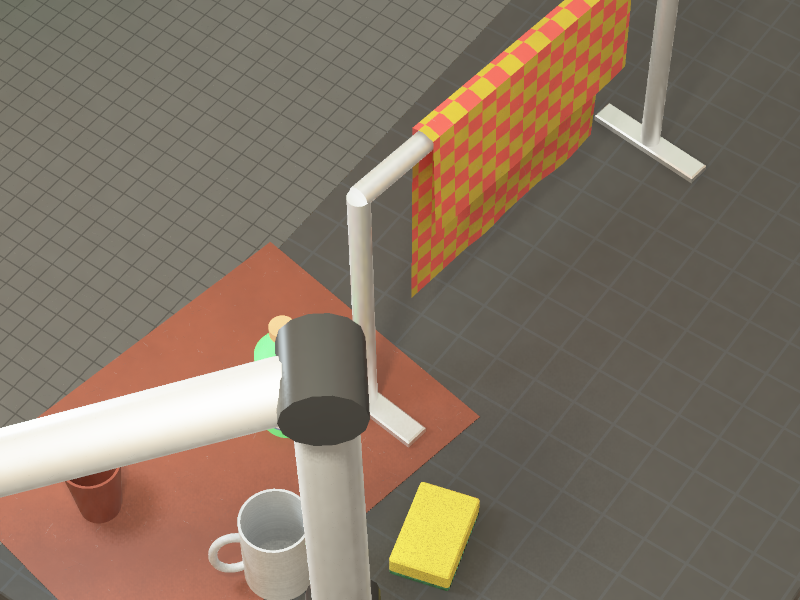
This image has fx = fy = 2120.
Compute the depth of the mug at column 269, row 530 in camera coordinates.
About 2.39 m
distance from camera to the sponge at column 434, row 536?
About 2.38 m
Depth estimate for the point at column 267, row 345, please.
About 2.39 m
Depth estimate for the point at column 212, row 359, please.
About 2.56 m
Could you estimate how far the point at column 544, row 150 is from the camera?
About 2.56 m
